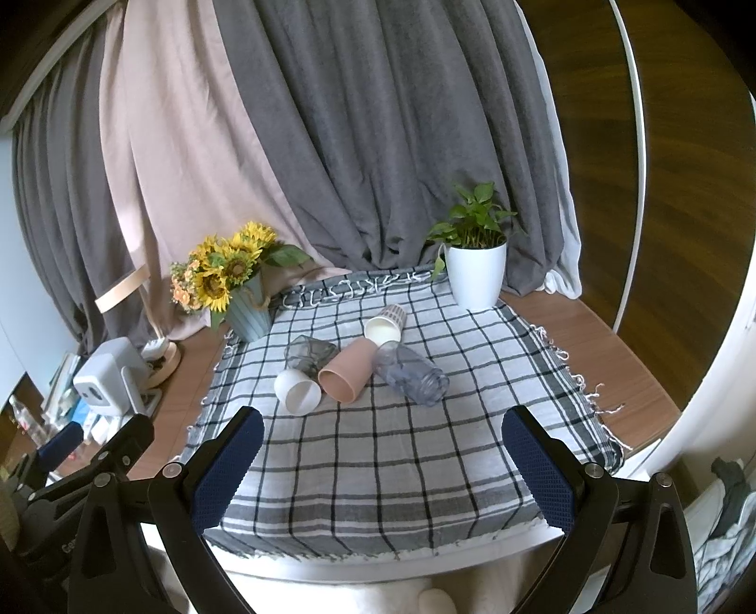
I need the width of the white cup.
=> 0.084 m
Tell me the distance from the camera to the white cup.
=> 0.450 m
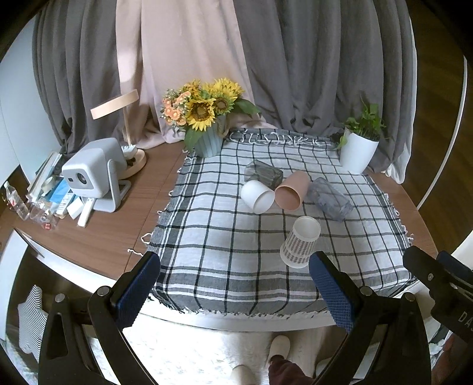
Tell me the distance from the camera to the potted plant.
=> 0.490 m
